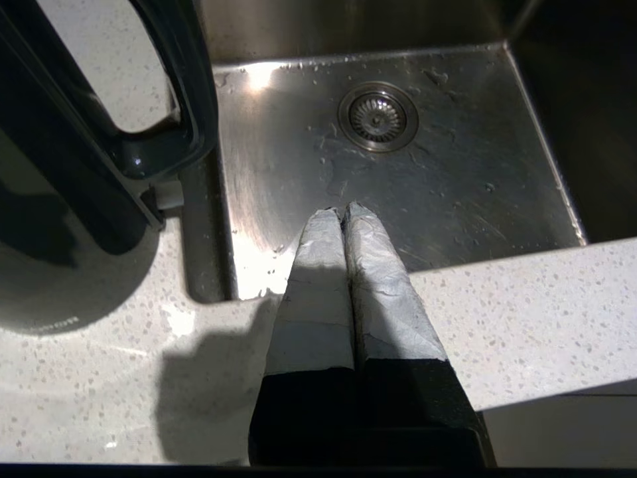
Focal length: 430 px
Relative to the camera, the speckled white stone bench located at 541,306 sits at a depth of three hundred twenty-three millimetres.
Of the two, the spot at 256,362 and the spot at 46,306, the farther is the spot at 256,362.
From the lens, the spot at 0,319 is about two hundred thirty-nine millimetres away.
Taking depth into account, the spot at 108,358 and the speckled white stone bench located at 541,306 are three hundred nine millimetres apart.
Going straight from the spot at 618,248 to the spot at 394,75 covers four hundred twenty millimetres.
